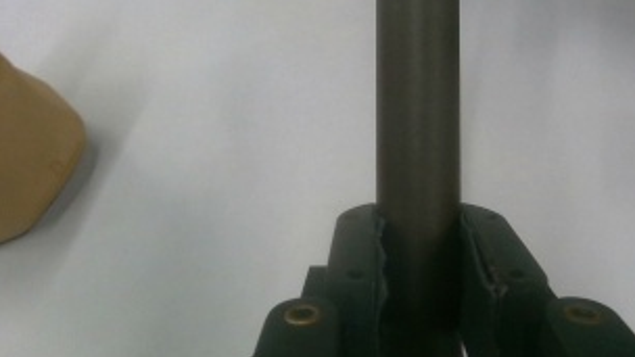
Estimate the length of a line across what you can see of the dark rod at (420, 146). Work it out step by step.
Real size ≈ 1.4 cm
Edges: (379, 146), (458, 146)
Size in the image = 458 − 379 = 79 px
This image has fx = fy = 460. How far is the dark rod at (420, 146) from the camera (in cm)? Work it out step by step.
Depth = focal length × real size ÷ size in the image = 460 × 1.4 ÷ 79 = 8.2 cm
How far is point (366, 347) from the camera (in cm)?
6.9
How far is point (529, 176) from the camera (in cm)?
23.7
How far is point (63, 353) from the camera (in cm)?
18.1
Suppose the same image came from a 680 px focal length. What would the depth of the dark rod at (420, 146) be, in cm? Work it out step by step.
Depth = focal length × real size ÷ size in the image = 680 × 1.4 ÷ 79 = 12.1 cm
